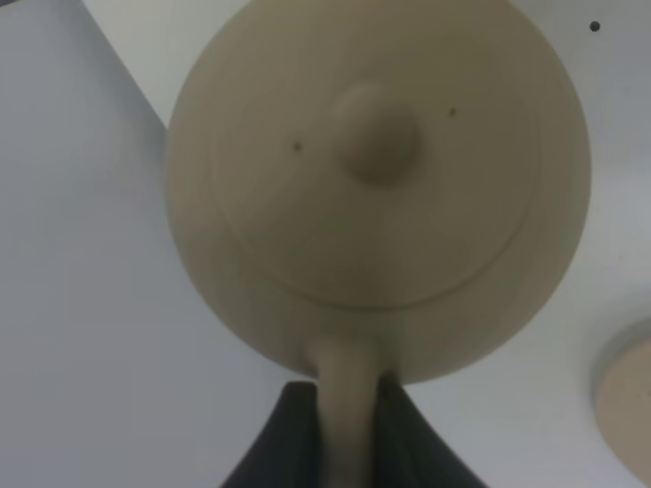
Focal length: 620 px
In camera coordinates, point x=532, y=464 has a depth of 283 millimetres.
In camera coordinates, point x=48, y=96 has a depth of 269 millimetres.
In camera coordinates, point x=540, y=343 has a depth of 252 millimetres.
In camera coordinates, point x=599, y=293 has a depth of 232 millimetres.
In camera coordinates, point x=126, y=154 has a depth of 281 millimetres.
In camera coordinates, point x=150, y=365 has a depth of 298 millimetres.
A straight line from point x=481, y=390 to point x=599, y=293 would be 71 millimetres long.
